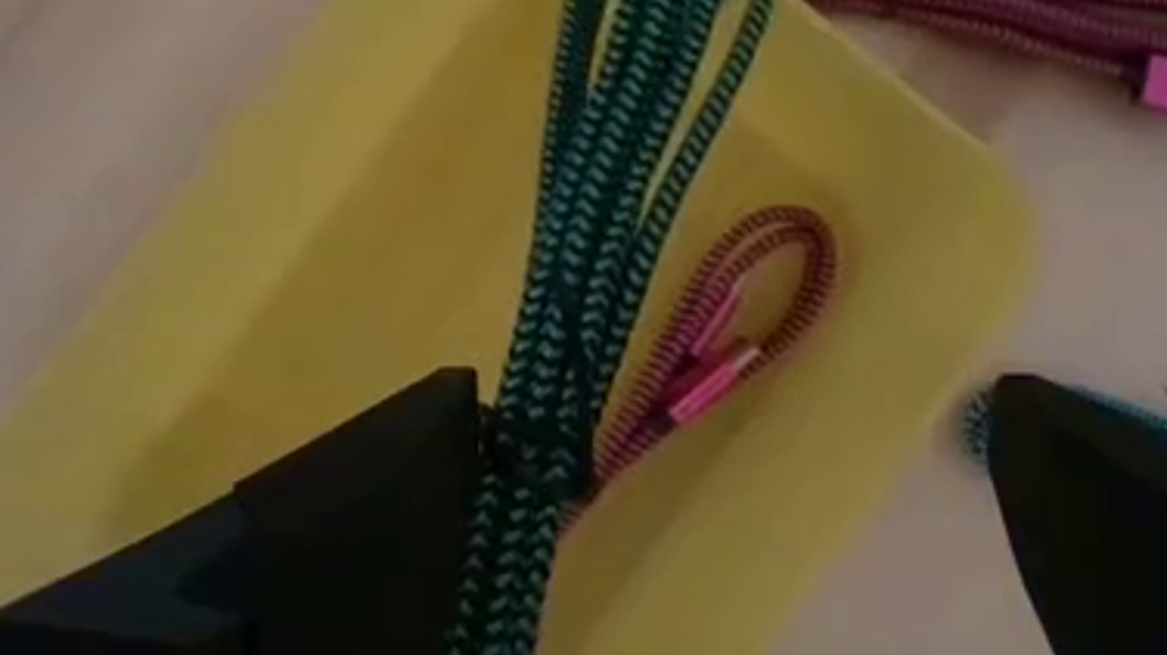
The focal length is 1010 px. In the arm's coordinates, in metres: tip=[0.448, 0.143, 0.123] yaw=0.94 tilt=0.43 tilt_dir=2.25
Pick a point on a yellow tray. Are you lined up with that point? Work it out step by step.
Yellow tray: pixel (321, 280)
Where the gripper would land: (645, 374)
Error right in the picture ~ -0.074 m
Error up in the picture ~ 0.022 m
Picture right, in the arm's axes = (cos(yaw), sin(yaw)) = (cos(0.94), sin(0.94)) = (0.590, 0.808)
Picture up, in the arm's axes = (-sin(yaw), cos(yaw)) = (-0.808, 0.590)
Move = error right * picture right + error up * picture up = -0.074 * (0.590, 0.808) + 0.022 * (-0.808, 0.590) = (-0.061, -0.047) m
New position = tip + move = (0.448, 0.143) + (-0.061, -0.047) = (0.387, 0.096) m
Distance to move = sqrt((-0.061)**2 + (-0.047)**2) = 0.077 m
Lined up (within 0.02 m)? 0.077 >= 0.02, so no
